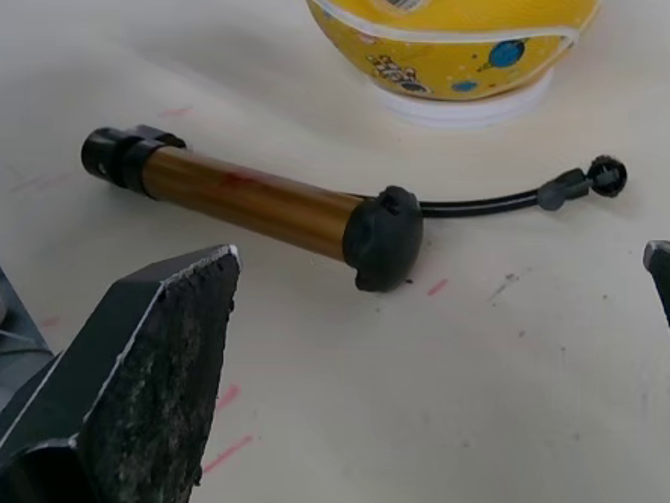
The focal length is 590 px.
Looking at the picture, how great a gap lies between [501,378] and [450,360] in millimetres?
20

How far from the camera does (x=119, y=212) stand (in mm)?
323

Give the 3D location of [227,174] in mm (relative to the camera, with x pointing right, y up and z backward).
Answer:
(-51, 37, -286)

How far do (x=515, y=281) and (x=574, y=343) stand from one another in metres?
0.037

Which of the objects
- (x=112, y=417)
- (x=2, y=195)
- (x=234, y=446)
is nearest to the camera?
(x=112, y=417)

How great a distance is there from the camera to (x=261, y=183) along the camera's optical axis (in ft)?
0.905

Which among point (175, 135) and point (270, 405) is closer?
point (270, 405)

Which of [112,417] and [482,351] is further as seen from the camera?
[482,351]

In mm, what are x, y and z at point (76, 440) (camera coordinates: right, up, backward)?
(-24, -18, -58)

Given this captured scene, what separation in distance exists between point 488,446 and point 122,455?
156mm

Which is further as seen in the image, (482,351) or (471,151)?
(471,151)

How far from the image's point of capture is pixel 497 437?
19.8 centimetres

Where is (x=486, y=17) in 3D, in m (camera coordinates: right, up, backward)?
(0.071, 0.109, -0.267)

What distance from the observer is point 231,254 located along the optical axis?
101mm

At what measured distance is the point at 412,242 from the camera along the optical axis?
0.243 metres

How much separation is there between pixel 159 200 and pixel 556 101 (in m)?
0.227

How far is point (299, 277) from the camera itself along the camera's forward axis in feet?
0.876

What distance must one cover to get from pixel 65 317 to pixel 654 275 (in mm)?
249

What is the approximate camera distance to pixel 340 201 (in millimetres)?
252

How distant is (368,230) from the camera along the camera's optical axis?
0.236 meters

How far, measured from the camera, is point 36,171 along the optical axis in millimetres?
364

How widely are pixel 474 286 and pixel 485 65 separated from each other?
11.2 cm

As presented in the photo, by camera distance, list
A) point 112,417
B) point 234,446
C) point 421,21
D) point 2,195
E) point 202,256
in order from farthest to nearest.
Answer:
point 2,195, point 421,21, point 234,446, point 202,256, point 112,417
